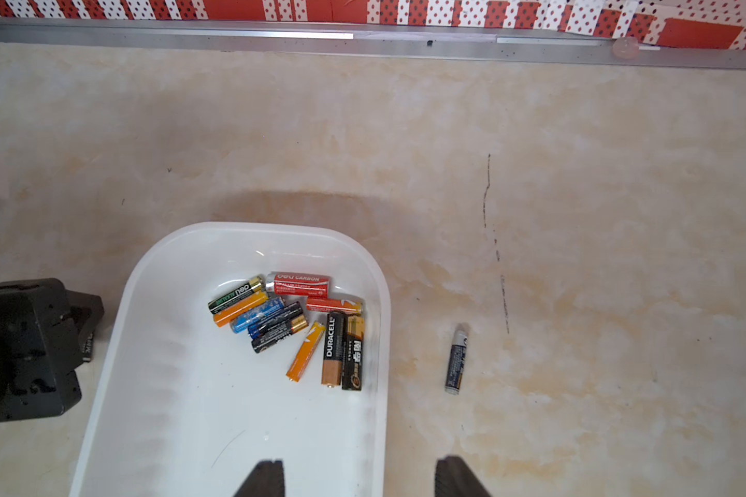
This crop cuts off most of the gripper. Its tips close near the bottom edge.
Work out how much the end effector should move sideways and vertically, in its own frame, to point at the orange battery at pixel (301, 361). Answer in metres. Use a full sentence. To center the orange battery at pixel (301, 361) on the tool axis, the gripper moves 0.041 m left and 0.071 m down.
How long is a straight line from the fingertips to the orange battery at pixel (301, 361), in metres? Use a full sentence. From the end effector fingertips to the orange battery at pixel (301, 361) it is 0.165 m.
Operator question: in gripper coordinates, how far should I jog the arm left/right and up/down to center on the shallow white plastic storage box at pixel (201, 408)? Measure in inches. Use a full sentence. In the tool frame, pointing the fingers straight at the shallow white plastic storage box at pixel (201, 408) calls for a shift of 4.5 in left and 3.9 in down.
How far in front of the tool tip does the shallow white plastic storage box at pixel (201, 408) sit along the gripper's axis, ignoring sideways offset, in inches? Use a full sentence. In the gripper's forward direction, the gap from the tips to the shallow white plastic storage box at pixel (201, 408) measures 5.0 in.
